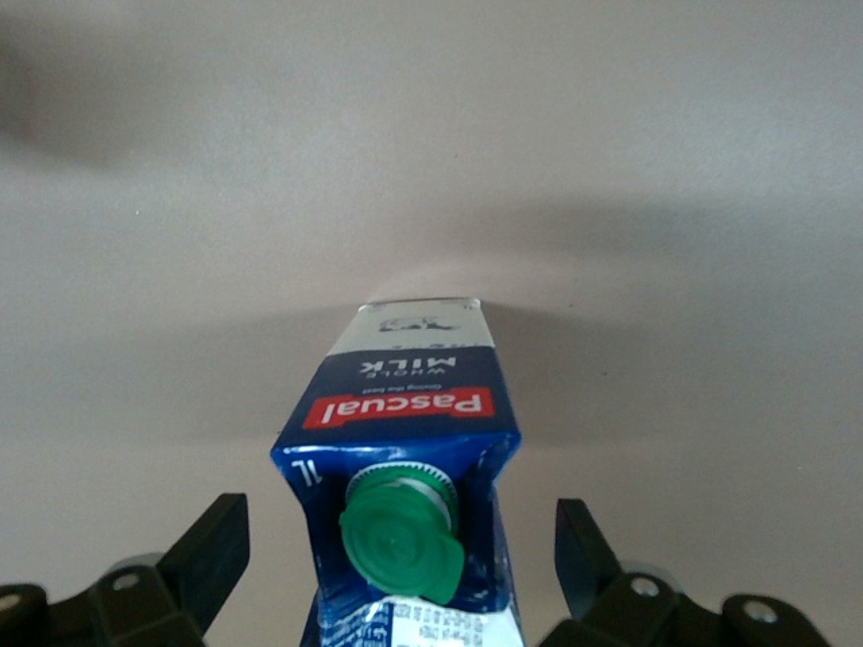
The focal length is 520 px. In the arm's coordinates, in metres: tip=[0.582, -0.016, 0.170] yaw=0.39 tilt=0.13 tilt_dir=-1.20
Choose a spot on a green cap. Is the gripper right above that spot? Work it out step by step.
Green cap: pixel (399, 539)
Going straight down, the gripper lands at: (402, 526)
Error right in the image ≈ 0.002 m
Error up in the image ≈ 0.014 m, after correcting for the viewing angle (in raw pixels, the point is below the landing spot)
Image right, in the arm's axes = (cos(yaw), sin(yaw)) = (cos(0.39), sin(0.39)) = (0.925, 0.380)
Image up, in the arm's axes = (-sin(yaw), cos(yaw)) = (-0.380, 0.925)
Move = error right * image right + error up * image up = 0.002 * (0.925, 0.380) + 0.014 * (-0.380, 0.925) = (-0.003, 0.014) m
Target = tip + move = (0.582, -0.016) + (-0.003, 0.014) = (0.579, -0.002) m
Length of the move = sqrt((-0.003)^2 + 0.014^2) = 0.014 m
Lined up (within 0.02 m)? 0.014 < 0.02, so yes
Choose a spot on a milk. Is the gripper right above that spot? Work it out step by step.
Milk: pixel (405, 445)
Going straight down, the gripper lands at: (402, 526)
Error right in the image ≈ 0.003 m
Error up in the image ≈ 0.034 m
Image right, in the arm's axes = (cos(yaw), sin(yaw)) = (cos(0.39), sin(0.39)) = (0.925, 0.380)
Image up, in the arm's axes = (-sin(yaw), cos(yaw)) = (-0.380, 0.925)
Move = error right * image right + error up * image up = 0.003 * (0.925, 0.380) + 0.034 * (-0.380, 0.925) = (-0.010, 0.033) m
Target = tip + move = (0.582, -0.016) + (-0.010, 0.033) = (0.572, 0.017) m
Length of the move = sqrt((-0.010)^2 + 0.033^2) = 0.034 m
Lined up (within 0.02 m)? 0.034 >= 0.02, so no
